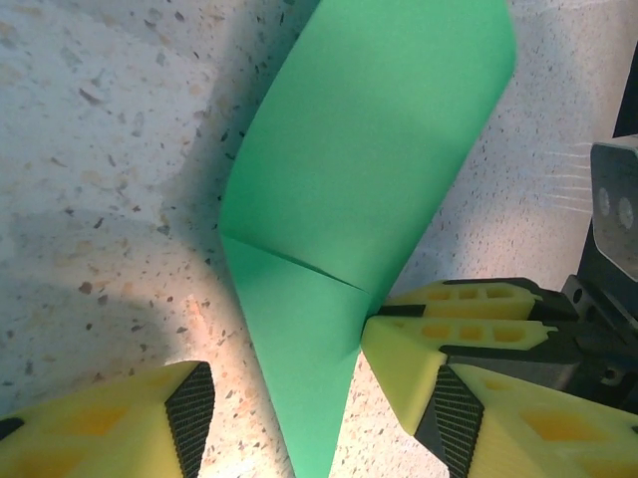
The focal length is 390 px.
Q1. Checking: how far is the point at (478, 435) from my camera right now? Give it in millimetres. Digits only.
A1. 70

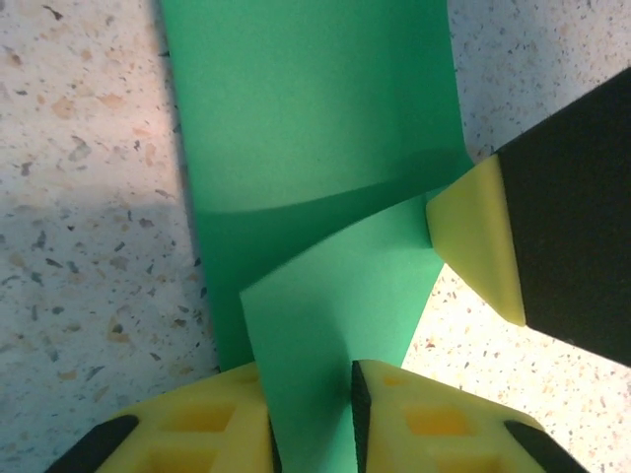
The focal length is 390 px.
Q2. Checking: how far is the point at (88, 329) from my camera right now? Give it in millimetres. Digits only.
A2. 79

